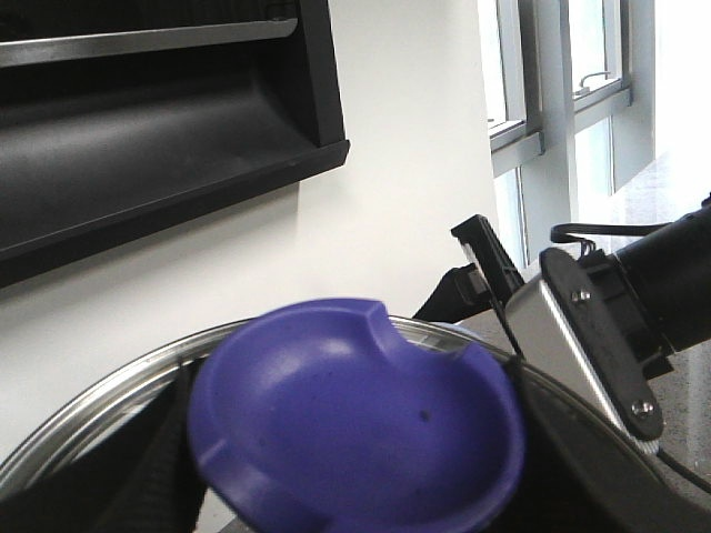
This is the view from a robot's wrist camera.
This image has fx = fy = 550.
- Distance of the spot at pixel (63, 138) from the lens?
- 361 mm
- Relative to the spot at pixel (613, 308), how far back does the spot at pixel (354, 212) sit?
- 375 mm
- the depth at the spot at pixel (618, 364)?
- 211 mm
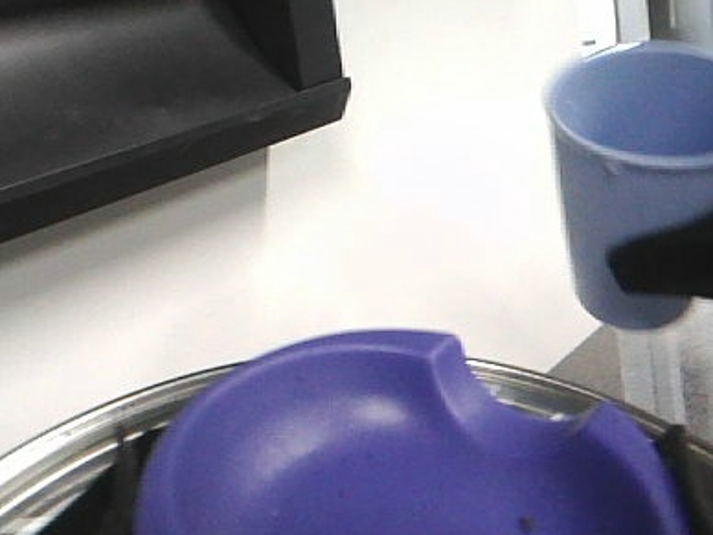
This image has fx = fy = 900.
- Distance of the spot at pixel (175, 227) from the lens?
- 511 mm
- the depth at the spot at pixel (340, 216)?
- 604 mm
